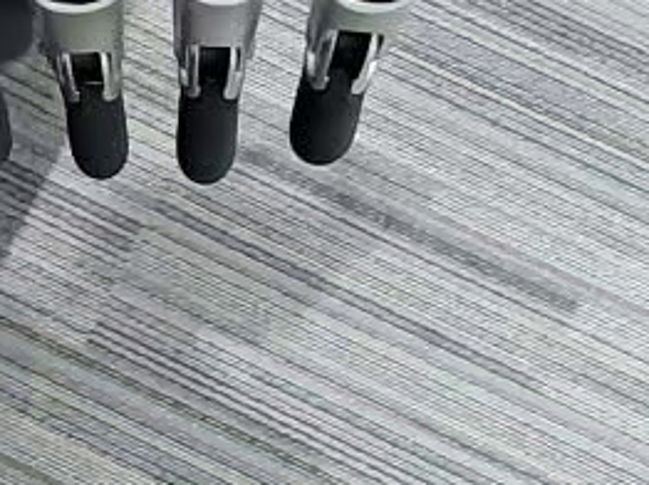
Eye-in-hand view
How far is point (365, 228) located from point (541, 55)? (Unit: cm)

19.7 cm

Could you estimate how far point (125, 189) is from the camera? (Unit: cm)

57.0 cm

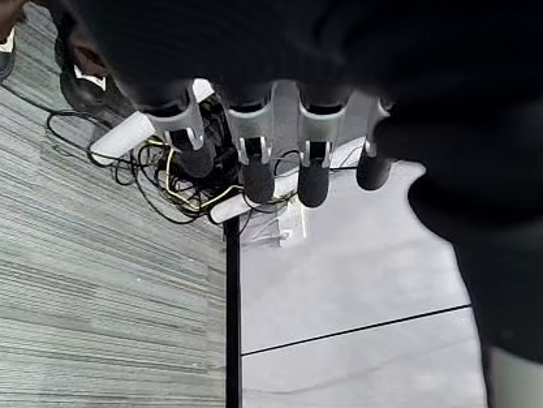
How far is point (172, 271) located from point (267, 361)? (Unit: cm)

30.5 cm

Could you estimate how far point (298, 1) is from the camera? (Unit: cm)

5.6 cm

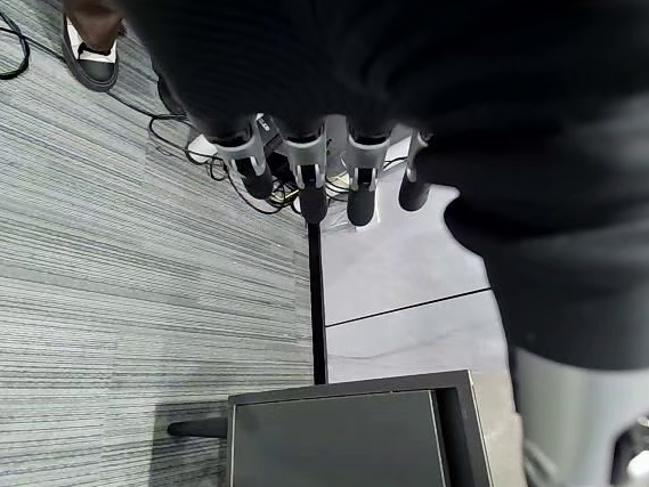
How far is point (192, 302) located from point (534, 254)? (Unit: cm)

79.0 cm

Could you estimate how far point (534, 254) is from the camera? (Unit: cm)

6.0 cm

